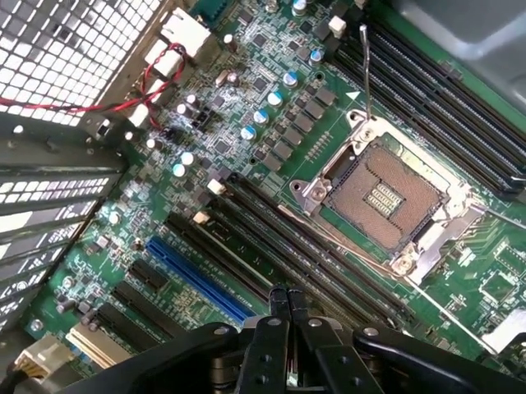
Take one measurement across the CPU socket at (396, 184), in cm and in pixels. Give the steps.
True size ≈ 6.4 cm
Edges: (359, 230), (426, 149)
Apparent size = √((426 - 359)² + (230 - 149)²) = 105 px
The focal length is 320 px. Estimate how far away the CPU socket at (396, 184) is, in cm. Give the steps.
Depth = focal length · true size / apparent size = 320 · 6.4 / 105 = 19.5 cm
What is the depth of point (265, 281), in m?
0.207
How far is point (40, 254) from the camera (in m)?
0.196
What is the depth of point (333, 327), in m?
0.107
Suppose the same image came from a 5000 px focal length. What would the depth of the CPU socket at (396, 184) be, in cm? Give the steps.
Depth = focal length · true size / apparent size = 5000 · 6.4 / 105 = 304.8 cm
